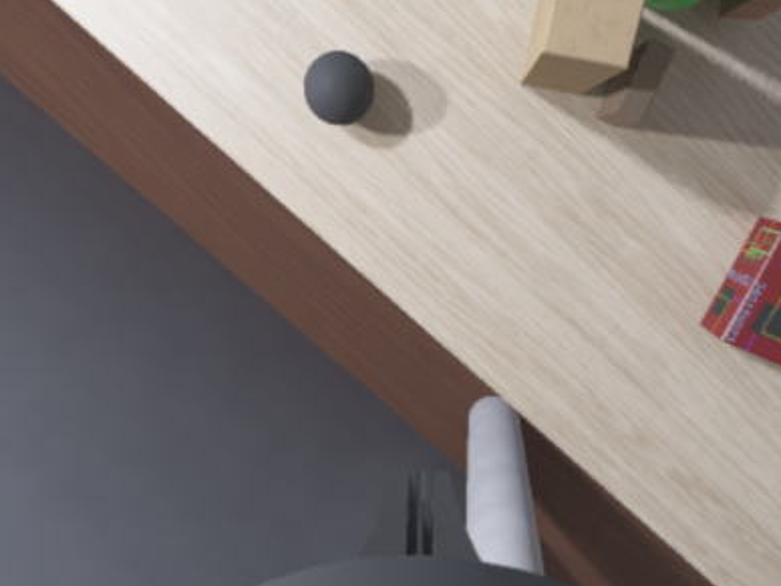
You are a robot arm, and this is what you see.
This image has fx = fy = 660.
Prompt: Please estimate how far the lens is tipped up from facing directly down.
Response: 14°

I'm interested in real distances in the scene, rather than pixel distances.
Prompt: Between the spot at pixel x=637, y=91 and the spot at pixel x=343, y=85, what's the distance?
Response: 150 mm

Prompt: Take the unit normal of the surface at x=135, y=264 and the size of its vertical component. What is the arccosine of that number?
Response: 90°

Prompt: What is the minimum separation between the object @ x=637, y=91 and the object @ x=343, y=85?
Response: 126 mm

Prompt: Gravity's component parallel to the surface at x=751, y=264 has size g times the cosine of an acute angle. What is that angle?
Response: 1°

